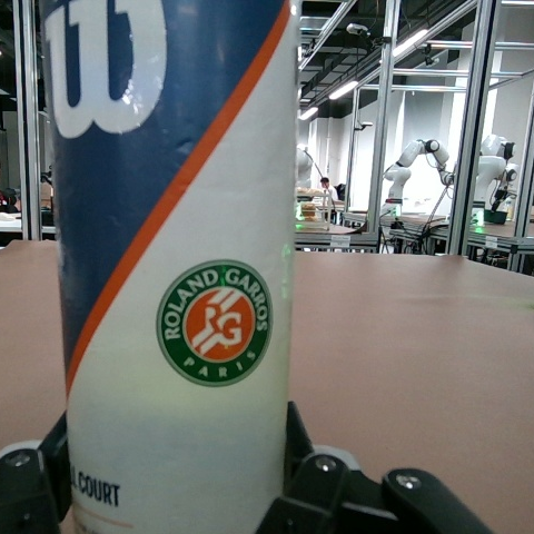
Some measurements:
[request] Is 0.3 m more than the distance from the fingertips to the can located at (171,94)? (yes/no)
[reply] Yes.
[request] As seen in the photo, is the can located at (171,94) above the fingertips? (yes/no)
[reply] Yes.
